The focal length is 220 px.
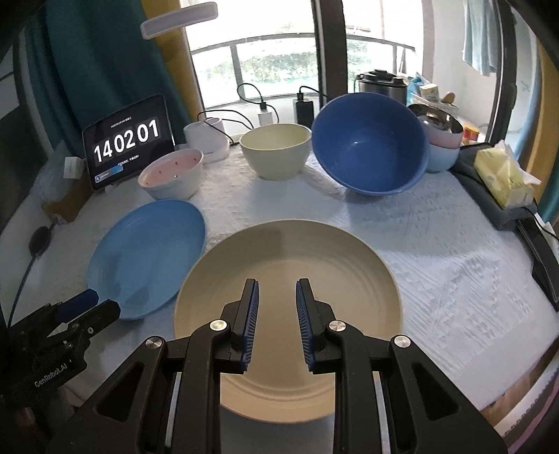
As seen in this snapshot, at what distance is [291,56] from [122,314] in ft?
6.872

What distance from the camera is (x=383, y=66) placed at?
4.869ft

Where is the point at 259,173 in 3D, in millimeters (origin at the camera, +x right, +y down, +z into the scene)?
(-27, -88, 339)

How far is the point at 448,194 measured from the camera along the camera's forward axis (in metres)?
0.273

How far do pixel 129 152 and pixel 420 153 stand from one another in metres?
0.575

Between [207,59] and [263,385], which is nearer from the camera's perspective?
[263,385]

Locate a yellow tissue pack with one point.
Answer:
[506,176]

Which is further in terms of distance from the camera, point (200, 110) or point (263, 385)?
point (200, 110)

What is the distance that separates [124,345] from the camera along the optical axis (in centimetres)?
16.7

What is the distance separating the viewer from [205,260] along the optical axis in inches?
8.15

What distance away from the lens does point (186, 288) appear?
0.601ft

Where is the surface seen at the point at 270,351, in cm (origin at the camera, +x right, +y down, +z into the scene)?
(-0.5, 10.6, 16.2)

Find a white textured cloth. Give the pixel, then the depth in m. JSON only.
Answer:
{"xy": [436, 251], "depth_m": 0.208}

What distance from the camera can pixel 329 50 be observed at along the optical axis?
0.401 m

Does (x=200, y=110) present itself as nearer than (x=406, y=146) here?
No

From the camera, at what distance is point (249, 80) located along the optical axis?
162.2 cm

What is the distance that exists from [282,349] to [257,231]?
12.5 centimetres

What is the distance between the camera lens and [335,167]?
0.296m

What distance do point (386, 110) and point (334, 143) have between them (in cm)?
10.3

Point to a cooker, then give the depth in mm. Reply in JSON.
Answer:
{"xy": [380, 83], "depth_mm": 248}

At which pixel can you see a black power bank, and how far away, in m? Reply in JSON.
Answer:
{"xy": [303, 111], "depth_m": 0.393}
